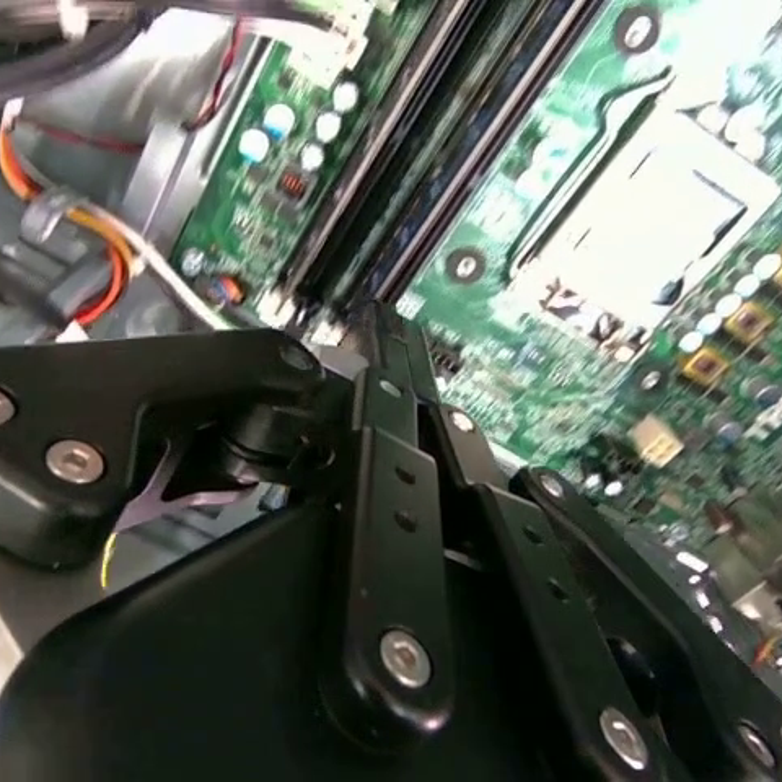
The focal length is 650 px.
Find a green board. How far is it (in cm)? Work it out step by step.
Position in the image: (245, 227)
Endpoints: (247, 104), (348, 157)
Size in the image = sqrt((348 - 247)**2 + (157 - 104)**2) = 114 px
Actual size ~ 3.2 cm
Depth = focal length * actual size / size in the image = 650 * 3.2 / 114 = 18.2 cm
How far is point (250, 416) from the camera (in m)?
0.111
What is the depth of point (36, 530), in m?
0.069
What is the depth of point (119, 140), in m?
0.202
